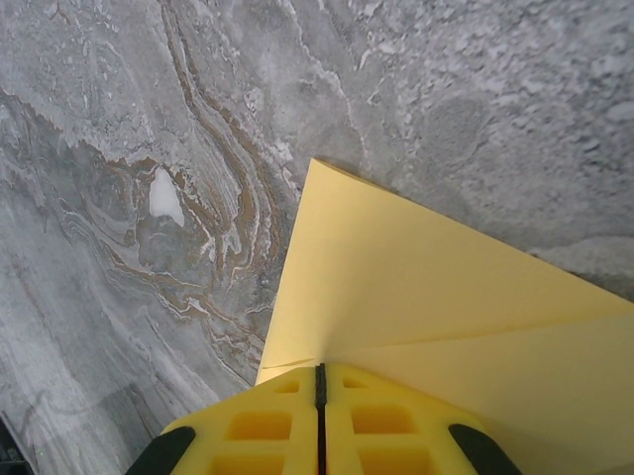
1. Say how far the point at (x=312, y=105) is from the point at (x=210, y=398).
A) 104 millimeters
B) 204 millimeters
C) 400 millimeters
A
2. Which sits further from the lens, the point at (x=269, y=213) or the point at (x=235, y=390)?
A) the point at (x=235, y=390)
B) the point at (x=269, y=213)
A
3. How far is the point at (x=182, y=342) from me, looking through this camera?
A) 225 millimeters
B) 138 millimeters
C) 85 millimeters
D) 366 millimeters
B
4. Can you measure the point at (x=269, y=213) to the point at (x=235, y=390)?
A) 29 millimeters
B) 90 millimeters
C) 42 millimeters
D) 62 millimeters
D
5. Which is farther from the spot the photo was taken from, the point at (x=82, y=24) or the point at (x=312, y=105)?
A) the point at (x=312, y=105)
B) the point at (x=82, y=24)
B
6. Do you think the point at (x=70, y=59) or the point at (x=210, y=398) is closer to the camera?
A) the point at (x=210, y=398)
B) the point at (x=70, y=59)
A
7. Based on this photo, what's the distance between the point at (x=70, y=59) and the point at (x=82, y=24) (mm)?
19 millimeters
